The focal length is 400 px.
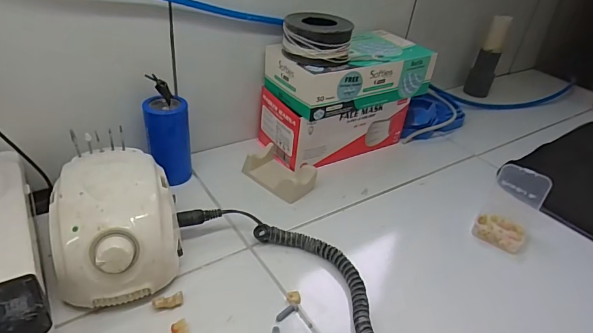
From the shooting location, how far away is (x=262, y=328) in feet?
1.164

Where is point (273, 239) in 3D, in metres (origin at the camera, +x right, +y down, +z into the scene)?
(-0.025, 0.077, 0.430)

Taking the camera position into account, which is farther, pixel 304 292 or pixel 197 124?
pixel 197 124

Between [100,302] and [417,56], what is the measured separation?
0.456 m

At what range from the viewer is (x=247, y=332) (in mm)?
351

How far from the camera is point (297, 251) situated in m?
0.428

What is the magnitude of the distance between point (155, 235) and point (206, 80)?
0.237m

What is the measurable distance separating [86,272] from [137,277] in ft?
0.132

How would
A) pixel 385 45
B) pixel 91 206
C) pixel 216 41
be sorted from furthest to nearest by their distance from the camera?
1. pixel 385 45
2. pixel 216 41
3. pixel 91 206

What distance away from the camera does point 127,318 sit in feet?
1.153

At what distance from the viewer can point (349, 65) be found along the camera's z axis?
1.592ft

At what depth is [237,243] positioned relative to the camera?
43.4 centimetres

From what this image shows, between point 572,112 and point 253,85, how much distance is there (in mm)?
610

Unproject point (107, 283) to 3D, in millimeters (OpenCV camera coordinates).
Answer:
(-159, 98, 340)

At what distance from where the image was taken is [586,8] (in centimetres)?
80.3

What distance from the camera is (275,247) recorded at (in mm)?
434

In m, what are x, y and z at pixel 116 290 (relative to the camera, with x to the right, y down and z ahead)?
(-0.154, 0.105, 0.343)

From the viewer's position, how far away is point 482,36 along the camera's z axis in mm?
756

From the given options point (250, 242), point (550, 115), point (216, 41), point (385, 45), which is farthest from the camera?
point (550, 115)

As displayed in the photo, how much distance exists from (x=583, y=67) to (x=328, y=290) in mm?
795

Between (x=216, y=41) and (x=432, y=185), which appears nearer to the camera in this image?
(x=216, y=41)

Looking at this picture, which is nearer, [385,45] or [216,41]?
[216,41]

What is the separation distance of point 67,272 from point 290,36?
32.9 cm
